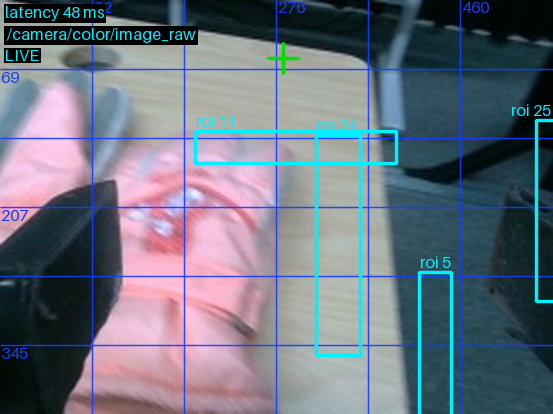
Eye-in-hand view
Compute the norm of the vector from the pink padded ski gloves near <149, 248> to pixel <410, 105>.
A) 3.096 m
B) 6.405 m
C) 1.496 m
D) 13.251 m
C)
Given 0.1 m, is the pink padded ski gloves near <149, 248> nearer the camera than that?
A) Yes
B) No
B)
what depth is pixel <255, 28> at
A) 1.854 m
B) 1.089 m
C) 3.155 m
A)
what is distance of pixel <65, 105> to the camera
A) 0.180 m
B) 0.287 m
B)
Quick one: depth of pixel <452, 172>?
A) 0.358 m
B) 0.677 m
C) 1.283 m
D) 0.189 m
C)
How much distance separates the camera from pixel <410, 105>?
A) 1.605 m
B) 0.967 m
A)
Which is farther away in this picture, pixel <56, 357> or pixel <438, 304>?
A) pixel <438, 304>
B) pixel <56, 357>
A)
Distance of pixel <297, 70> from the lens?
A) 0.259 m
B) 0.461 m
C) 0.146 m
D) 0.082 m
B)
